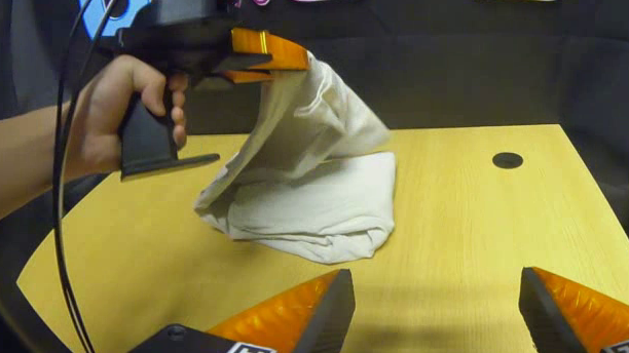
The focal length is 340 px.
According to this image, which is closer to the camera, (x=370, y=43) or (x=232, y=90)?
(x=370, y=43)

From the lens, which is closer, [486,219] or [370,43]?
[486,219]

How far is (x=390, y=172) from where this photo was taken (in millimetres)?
514

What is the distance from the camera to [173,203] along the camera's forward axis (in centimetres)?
65.6

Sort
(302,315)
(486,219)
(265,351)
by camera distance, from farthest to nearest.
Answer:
(486,219)
(302,315)
(265,351)

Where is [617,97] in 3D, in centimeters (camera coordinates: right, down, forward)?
(56.6, -16.1, 41.5)

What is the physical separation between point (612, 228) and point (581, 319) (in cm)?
37.3

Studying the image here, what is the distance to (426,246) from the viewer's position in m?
0.407

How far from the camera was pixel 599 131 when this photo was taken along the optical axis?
19.26 inches

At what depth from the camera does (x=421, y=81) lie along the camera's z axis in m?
0.562

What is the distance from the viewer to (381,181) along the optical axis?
502mm

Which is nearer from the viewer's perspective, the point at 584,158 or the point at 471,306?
the point at 471,306

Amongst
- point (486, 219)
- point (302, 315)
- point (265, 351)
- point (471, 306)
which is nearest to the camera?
point (265, 351)

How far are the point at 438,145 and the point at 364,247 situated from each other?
30.9 centimetres

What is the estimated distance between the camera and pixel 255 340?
0.103 meters

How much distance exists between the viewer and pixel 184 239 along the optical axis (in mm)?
554

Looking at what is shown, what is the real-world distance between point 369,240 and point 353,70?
35.7 centimetres

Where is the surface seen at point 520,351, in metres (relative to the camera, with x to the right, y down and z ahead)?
(0.178, 0.211, 0.241)

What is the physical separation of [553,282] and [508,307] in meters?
0.239

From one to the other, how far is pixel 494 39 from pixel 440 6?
0.116 m

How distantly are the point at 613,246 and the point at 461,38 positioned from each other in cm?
44.4

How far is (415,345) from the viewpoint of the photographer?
296mm

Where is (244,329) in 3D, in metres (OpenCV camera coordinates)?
(-0.031, 0.063, 0.109)
